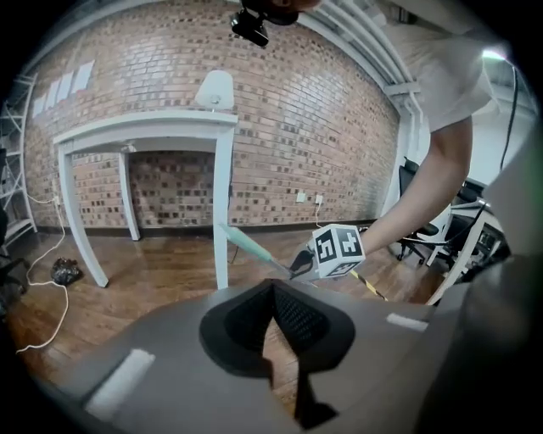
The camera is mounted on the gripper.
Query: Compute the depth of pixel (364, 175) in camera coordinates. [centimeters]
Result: About 156 cm
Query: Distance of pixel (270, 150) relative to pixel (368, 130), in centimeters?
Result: About 153 cm
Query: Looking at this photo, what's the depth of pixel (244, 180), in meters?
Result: About 1.01 m
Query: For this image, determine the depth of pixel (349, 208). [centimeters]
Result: About 169 cm
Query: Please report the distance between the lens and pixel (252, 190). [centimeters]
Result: About 107 cm
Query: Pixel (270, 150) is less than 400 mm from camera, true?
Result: No
